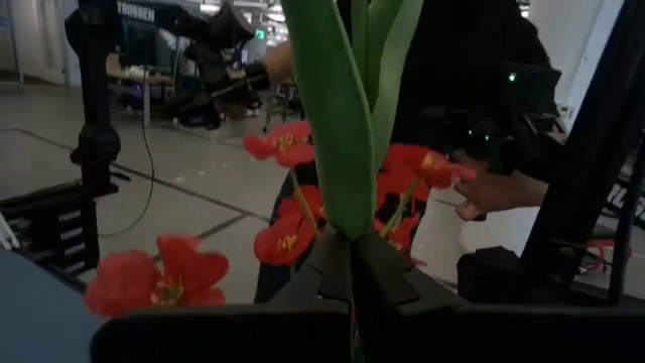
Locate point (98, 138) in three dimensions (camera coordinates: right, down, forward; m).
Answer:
(-0.543, -0.110, 0.775)

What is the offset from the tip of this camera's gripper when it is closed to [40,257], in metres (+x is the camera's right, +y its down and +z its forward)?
(-0.507, 0.108, 0.455)

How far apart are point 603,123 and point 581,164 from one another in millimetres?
24

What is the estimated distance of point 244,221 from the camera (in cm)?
268.8

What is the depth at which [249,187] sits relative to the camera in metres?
3.41

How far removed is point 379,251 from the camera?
3.26 inches

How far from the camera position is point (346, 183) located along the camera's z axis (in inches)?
3.74

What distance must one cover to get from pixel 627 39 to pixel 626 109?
0.110ft

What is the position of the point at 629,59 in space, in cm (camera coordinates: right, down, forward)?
(14.9, -6.1, 15.9)

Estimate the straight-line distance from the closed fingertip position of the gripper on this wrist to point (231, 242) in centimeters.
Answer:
238.4

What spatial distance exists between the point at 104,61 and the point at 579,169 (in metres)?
0.86

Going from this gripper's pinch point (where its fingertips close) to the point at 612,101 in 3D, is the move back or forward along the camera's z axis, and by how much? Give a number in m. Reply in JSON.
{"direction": "forward", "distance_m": 0.058}

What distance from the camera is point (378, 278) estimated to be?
71 mm

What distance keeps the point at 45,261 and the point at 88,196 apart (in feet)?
0.91

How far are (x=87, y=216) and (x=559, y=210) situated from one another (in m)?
0.94

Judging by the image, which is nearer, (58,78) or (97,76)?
(97,76)

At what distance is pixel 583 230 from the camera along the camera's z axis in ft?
0.62

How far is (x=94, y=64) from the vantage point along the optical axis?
2.309 ft

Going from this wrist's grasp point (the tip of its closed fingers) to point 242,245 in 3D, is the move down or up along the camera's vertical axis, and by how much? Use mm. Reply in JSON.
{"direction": "down", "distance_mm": 419}

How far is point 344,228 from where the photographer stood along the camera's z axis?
0.331ft

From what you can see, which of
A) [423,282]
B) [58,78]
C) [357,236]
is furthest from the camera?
[58,78]

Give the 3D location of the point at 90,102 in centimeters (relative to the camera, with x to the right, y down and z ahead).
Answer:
(-54.3, -19.1, 74.8)

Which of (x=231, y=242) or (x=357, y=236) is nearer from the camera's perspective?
(x=357, y=236)

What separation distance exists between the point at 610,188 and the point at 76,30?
2.783ft

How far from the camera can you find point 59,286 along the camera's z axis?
506mm

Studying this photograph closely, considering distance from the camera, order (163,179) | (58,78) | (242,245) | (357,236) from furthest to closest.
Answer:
(58,78) → (163,179) → (242,245) → (357,236)

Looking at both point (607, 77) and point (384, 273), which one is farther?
point (607, 77)
